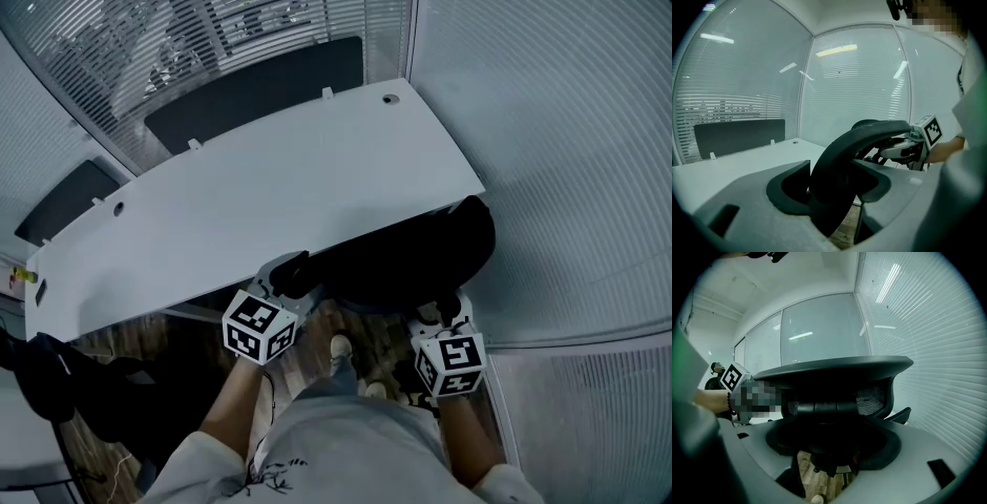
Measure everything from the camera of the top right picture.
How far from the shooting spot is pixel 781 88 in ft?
2.111

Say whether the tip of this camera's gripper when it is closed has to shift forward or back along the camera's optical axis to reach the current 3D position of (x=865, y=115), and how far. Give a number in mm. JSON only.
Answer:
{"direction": "forward", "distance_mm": 501}

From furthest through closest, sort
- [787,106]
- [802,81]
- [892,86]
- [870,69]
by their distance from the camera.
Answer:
[802,81] > [787,106] > [870,69] > [892,86]

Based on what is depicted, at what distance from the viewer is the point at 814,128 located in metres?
0.845

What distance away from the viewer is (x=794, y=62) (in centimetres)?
68.5

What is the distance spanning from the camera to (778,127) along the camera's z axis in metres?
0.661

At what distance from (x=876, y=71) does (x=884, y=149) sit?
743 mm

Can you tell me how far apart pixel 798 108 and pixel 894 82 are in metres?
1.070

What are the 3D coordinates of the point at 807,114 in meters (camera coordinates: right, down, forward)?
(-0.274, -0.134, 0.877)

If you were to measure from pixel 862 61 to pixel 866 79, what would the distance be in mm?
209

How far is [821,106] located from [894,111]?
0.703 metres

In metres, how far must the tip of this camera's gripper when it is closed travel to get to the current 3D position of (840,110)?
0.630

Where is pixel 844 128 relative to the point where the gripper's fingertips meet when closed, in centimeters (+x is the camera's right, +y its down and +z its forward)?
(13.5, -1.7, 58.9)

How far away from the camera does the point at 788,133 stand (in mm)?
819

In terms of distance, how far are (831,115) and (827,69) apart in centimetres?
53.2

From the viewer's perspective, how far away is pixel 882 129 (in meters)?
0.064

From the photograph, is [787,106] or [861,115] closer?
[861,115]

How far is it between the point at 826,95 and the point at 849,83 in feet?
0.837

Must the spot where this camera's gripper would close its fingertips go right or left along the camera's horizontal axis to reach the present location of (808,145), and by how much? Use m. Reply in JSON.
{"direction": "left", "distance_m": 0.234}

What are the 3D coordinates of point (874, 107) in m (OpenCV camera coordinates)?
(0.382, -0.149, 0.575)

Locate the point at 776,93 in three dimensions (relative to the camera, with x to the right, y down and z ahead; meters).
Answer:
(-0.523, -0.313, 0.609)

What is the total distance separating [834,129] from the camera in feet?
2.430

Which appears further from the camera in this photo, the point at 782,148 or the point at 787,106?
the point at 787,106

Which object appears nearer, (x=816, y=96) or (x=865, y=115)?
(x=865, y=115)

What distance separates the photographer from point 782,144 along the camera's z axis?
26.33 inches

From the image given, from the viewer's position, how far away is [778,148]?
57.7 cm

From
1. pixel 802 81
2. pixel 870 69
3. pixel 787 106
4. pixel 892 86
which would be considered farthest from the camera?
pixel 802 81
